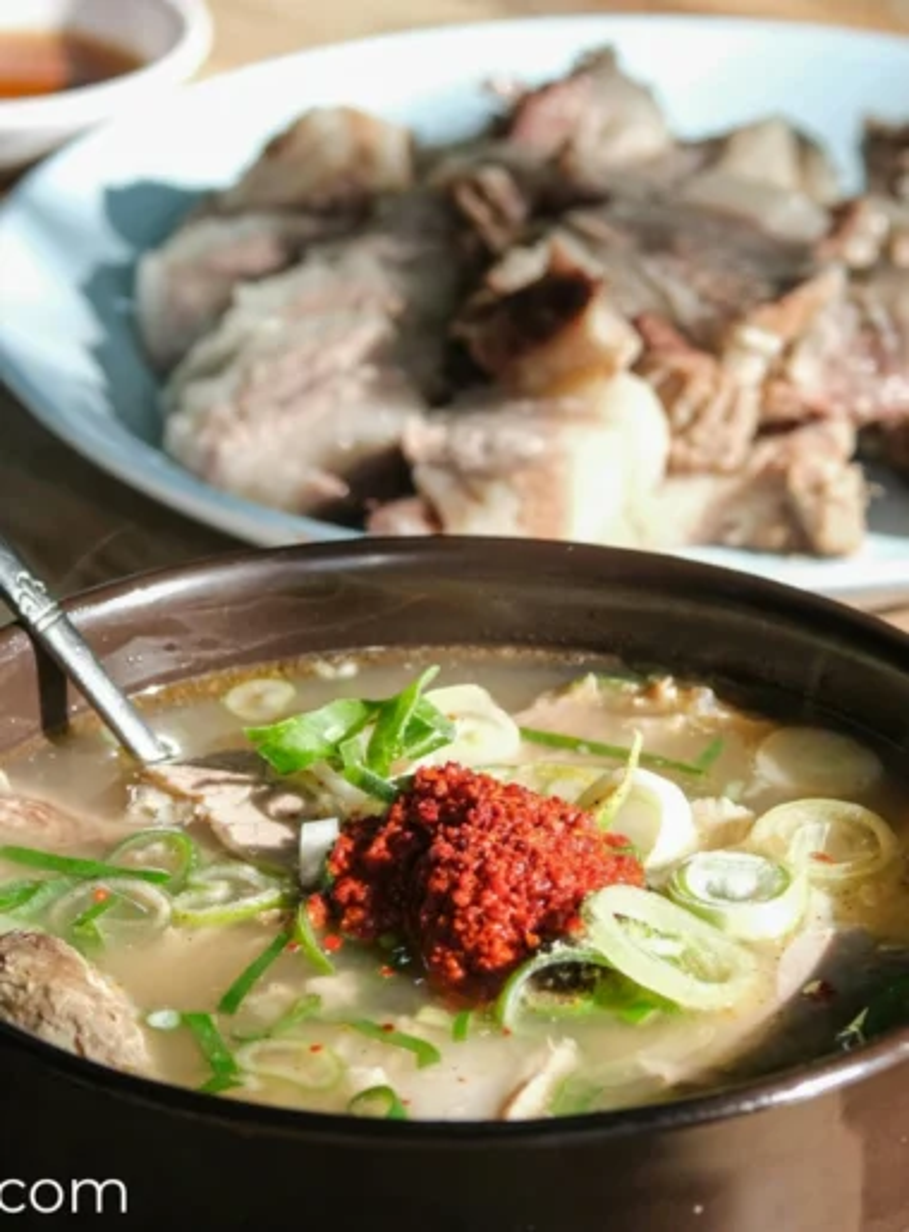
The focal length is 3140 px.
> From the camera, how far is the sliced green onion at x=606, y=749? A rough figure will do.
51 cm
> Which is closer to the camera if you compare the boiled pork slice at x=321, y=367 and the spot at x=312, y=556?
the spot at x=312, y=556
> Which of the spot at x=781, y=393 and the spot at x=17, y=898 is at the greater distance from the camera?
the spot at x=781, y=393
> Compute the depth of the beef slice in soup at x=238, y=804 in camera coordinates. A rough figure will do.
49 cm
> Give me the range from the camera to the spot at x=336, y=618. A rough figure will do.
52 cm
